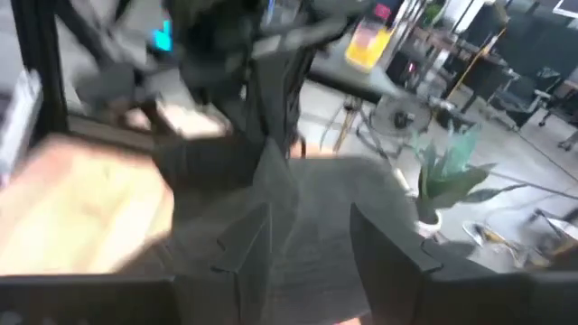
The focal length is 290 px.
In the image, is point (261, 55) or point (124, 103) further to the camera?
point (124, 103)

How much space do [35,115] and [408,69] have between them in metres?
5.296

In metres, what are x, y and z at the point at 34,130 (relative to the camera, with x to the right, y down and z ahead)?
(-0.393, -0.053, 0.452)

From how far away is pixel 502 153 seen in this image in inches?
161.98

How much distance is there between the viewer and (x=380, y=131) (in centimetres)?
302.4

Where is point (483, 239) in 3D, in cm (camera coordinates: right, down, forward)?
(159.7, 60.9, 235.0)

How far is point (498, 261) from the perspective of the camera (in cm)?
221.1

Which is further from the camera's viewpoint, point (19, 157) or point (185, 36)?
point (19, 157)

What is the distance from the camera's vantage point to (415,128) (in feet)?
9.534

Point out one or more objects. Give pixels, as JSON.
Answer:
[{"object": "hat", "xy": [307, 193]}]

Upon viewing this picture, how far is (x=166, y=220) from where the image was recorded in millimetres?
442

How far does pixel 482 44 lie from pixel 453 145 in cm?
493.0

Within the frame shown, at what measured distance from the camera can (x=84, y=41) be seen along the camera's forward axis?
41.0cm

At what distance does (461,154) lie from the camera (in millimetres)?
478

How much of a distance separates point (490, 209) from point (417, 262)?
132.66 inches

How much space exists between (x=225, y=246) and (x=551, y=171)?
5.685 meters

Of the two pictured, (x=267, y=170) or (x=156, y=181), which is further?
(x=156, y=181)

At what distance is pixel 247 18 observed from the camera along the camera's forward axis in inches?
6.70
